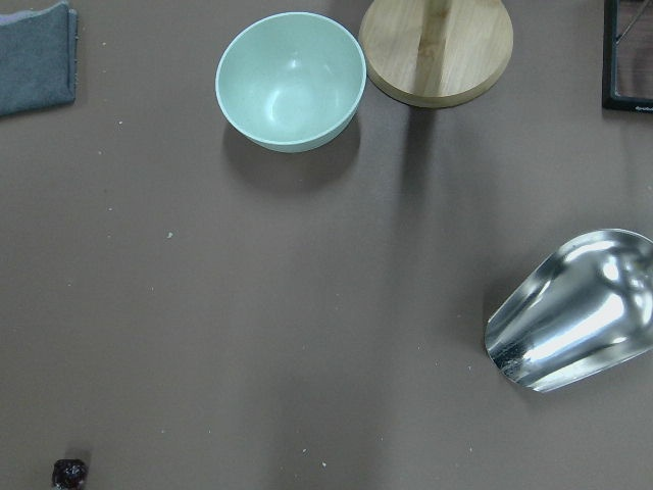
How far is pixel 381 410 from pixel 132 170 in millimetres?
328

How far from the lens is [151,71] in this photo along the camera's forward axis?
497 millimetres

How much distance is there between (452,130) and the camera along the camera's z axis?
44.4cm

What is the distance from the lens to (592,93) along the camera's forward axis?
1.442 ft

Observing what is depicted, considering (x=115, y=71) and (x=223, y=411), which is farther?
(x=115, y=71)

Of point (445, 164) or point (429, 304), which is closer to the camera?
point (429, 304)

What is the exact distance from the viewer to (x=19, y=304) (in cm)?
44.6

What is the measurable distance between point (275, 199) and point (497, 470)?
0.965 feet

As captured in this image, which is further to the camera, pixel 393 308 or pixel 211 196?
pixel 211 196

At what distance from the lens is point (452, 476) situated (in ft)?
1.214

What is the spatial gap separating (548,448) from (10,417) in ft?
1.505

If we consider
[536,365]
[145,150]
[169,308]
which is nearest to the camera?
[536,365]

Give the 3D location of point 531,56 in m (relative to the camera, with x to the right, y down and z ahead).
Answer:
(0.196, -0.181, 0.455)

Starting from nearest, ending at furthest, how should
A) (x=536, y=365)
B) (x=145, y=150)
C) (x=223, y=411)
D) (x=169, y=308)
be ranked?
1. (x=536, y=365)
2. (x=223, y=411)
3. (x=169, y=308)
4. (x=145, y=150)

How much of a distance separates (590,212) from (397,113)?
194mm

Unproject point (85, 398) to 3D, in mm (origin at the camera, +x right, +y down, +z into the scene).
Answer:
(-214, 137, 416)

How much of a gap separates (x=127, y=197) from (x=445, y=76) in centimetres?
32.9

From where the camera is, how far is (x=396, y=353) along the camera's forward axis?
39.8 centimetres

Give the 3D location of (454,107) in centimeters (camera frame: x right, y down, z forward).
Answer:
(12.1, -13.0, 45.0)

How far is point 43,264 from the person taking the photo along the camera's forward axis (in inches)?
17.87

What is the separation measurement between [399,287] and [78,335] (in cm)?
29.6

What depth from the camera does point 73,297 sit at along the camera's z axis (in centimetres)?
44.2

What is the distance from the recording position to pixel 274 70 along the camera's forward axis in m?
0.459
